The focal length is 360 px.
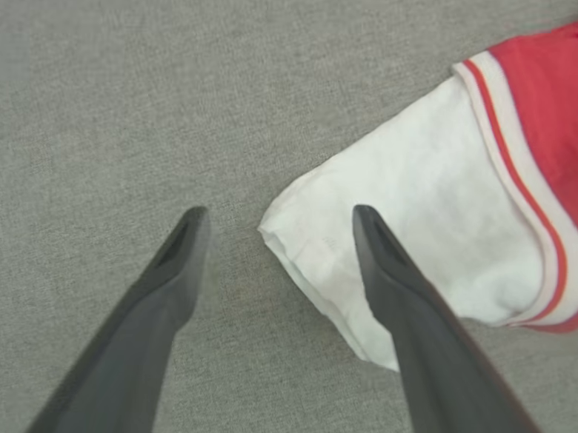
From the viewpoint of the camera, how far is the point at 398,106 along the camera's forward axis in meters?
0.176

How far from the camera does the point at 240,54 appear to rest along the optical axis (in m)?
0.179

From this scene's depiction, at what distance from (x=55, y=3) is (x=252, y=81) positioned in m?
0.126

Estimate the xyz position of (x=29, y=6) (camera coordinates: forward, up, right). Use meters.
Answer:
(0.188, 0.122, -0.150)

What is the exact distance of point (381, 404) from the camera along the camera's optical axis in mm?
176

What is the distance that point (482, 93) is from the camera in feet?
0.555

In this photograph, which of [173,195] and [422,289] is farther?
[173,195]

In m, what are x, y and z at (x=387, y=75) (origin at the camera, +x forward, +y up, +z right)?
(0.176, 0.070, 0.048)

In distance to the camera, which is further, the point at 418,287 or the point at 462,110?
the point at 462,110

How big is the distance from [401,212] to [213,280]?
0.094 metres

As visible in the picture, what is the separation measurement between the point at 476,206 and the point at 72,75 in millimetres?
213

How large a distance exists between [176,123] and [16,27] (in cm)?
11.6

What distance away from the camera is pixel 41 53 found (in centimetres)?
18.4

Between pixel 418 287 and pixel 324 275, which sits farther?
pixel 324 275

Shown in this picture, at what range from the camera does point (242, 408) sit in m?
0.176

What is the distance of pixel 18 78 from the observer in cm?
18.3

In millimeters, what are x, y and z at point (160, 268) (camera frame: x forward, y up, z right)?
(80, -12, -29)

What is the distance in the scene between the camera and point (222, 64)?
179mm

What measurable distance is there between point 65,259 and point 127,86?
9.5 centimetres

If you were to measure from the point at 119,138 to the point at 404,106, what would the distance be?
144 millimetres

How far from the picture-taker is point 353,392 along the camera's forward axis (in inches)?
6.92
